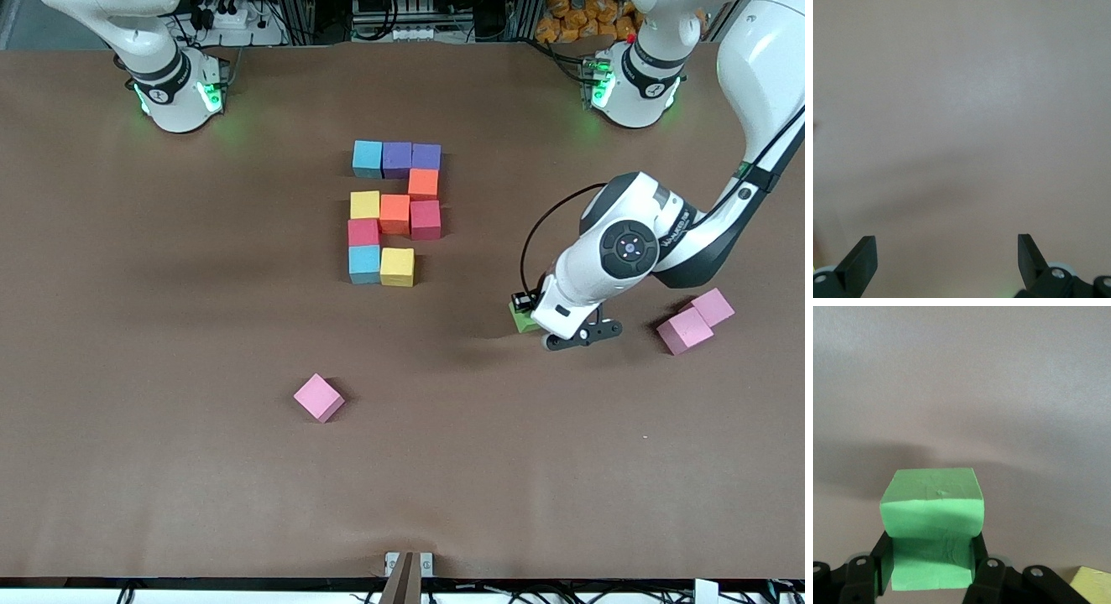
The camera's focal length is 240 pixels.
Looking at this photo, what's the depth of the green block at <932, 514>?
A. 5.2 inches B. 3.7 inches C. 2.6 inches
-> A
Say which is more distant from the camera: point <880, 549> or point <885, 406>.
A. point <885, 406> B. point <880, 549>
-> A
Let me check the distance from the green block at <932, 514> to point <938, 357>.
A. 3.0 inches B. 6.1 inches
-> B
Given point <901, 503> and point <877, 334>, return the one farther from the camera.
A. point <901, 503> B. point <877, 334>
-> B
How far off is point <1054, 320> from whoever took this picture?
A. 9.0 inches B. 5.5 inches C. 3.4 inches
-> A
